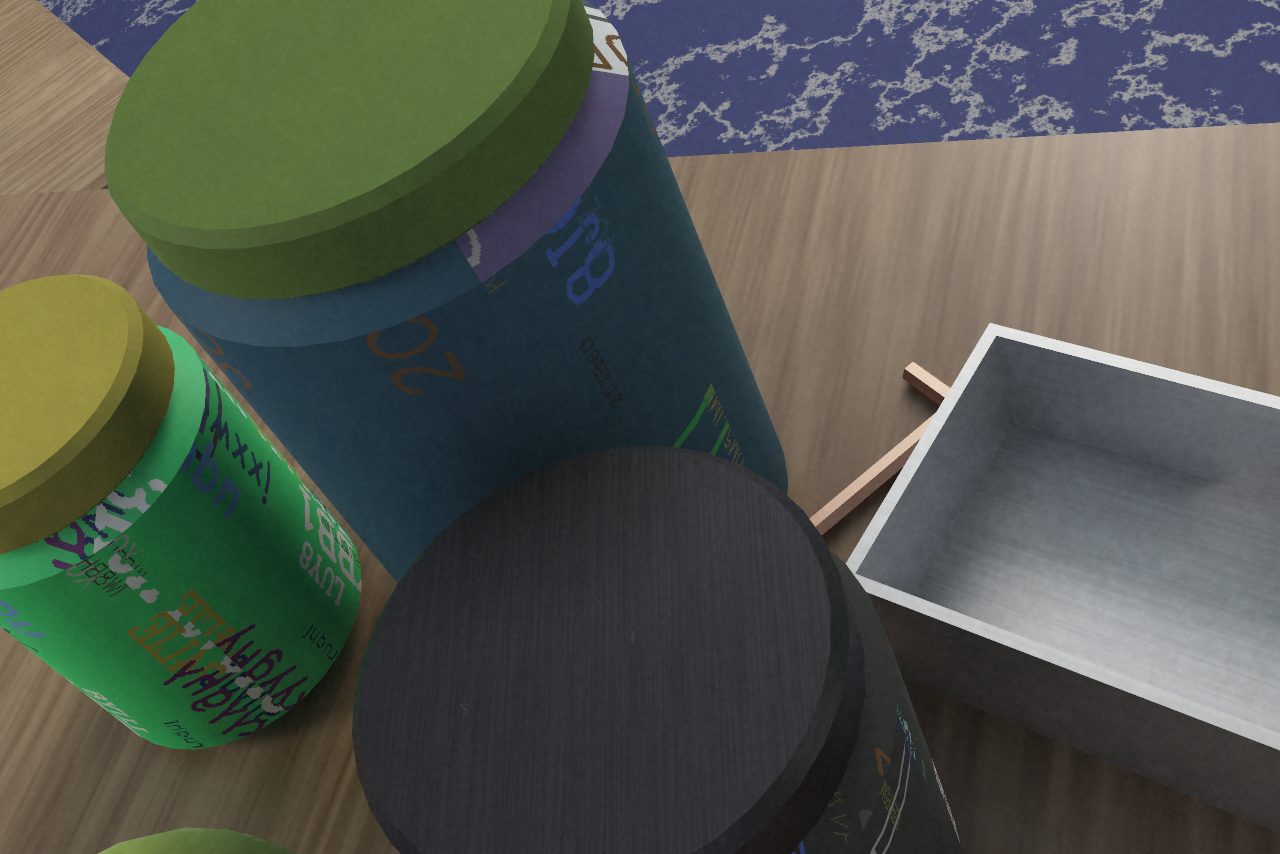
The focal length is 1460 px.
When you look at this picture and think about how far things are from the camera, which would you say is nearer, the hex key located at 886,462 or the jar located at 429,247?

the jar

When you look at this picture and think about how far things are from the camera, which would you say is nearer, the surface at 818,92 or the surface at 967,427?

the surface at 967,427

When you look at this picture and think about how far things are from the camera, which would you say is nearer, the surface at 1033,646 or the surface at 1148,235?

the surface at 1033,646

